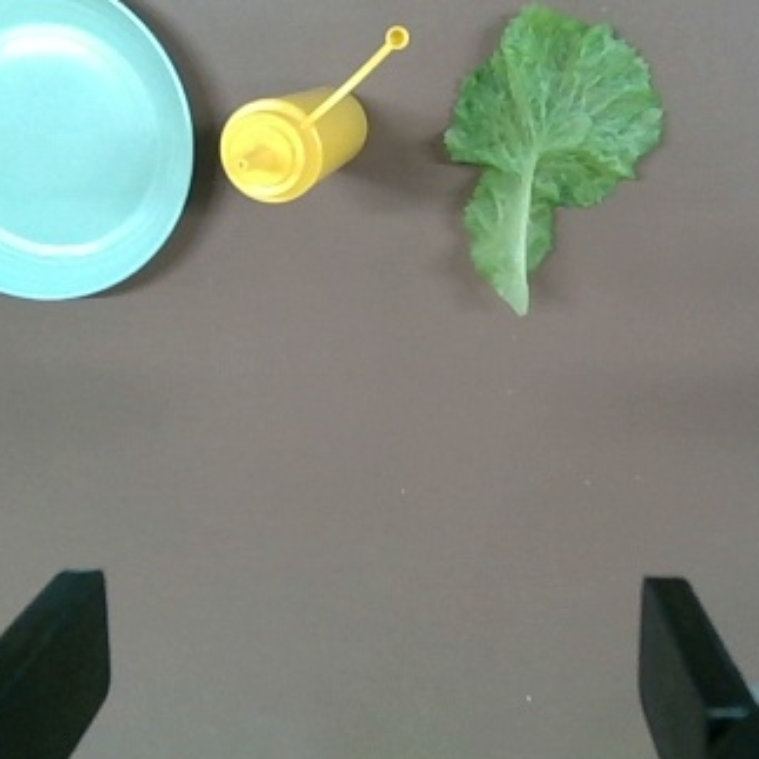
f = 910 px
<question>left shift needed to align gripper with the green lettuce leaf at (560, 116)?</question>
<answer>Nope</answer>
<question>What three-part shift, in the hand's frame, reaches the yellow squeeze bottle at (283, 144)?</question>
<answer>2.2 inches to the left, 3.4 inches up and 9.7 inches forward</answer>
<question>What distance along the pointing axis separates the jaws from the green lettuce leaf at (560, 116)?</question>
<answer>14.6 inches</answer>
